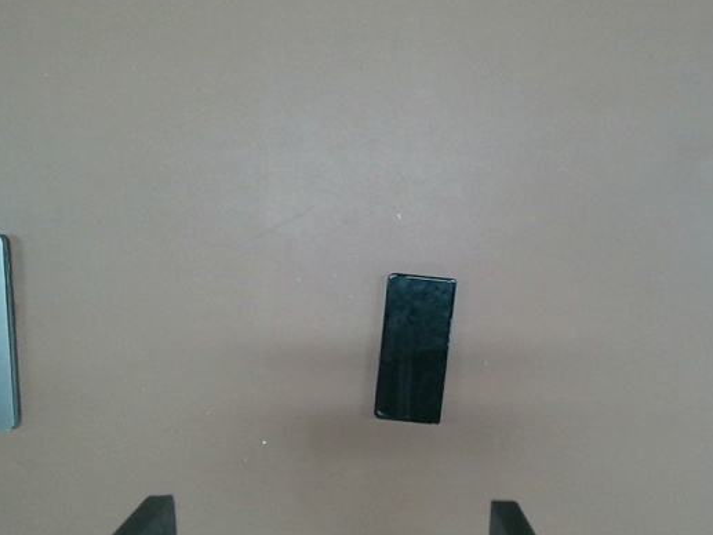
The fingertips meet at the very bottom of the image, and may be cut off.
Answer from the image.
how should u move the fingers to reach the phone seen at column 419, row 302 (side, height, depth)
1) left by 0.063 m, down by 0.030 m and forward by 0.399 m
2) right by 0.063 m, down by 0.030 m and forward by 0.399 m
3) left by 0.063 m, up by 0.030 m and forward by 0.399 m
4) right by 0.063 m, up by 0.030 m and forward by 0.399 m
4) right by 0.063 m, up by 0.030 m and forward by 0.399 m
